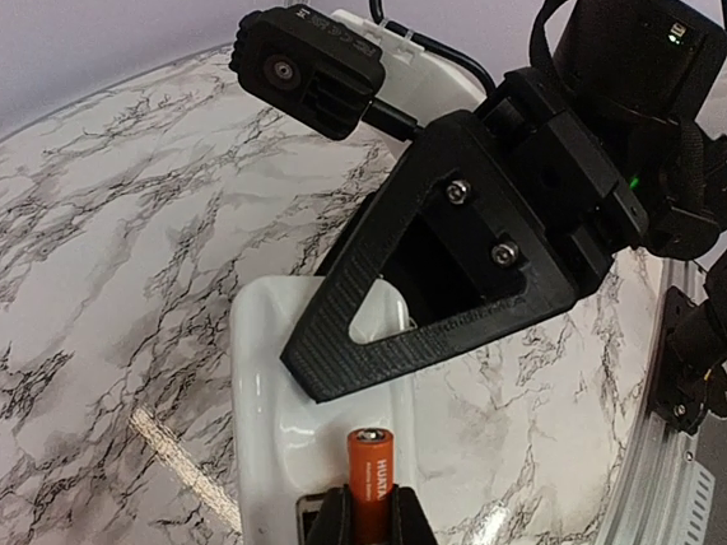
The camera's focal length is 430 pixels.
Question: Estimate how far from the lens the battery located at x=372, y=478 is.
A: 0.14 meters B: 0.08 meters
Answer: B

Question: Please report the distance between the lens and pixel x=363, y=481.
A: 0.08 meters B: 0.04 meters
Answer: A

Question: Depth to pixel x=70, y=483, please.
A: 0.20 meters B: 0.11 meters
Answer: A

